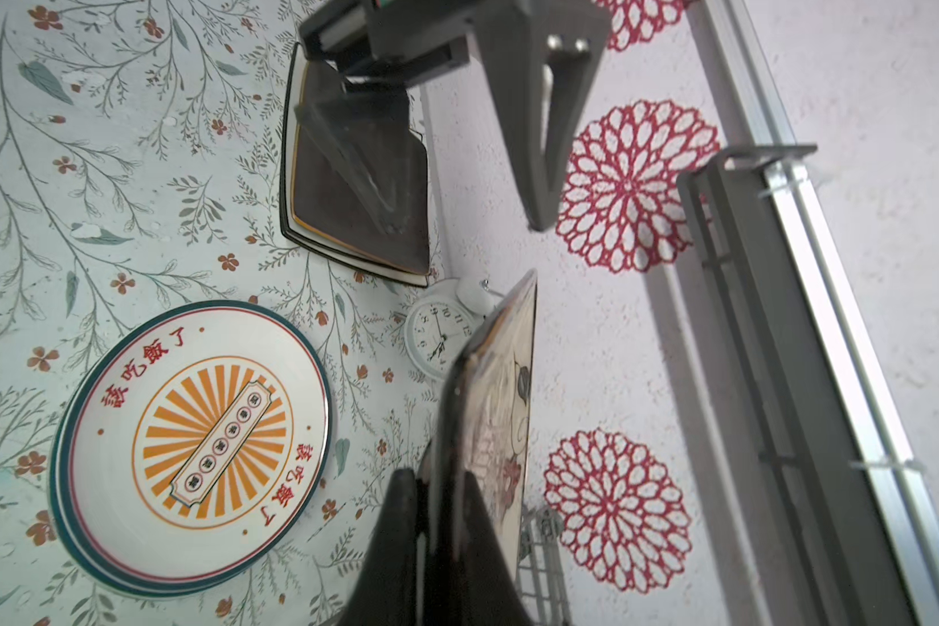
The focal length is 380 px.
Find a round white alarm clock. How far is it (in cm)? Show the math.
Location: (435, 332)
Edge pixels: (412, 363), (473, 277)
Apparent span = sqrt((473 - 412)^2 + (363 - 277)^2) = 105 px
Actual span ≈ 13.2 cm
Distance from the camera = focal length * actual span / apparent span = 380 * 13.2 / 105 = 47.8 cm
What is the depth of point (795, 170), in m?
0.36
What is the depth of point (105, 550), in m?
0.23
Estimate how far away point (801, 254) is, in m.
0.36
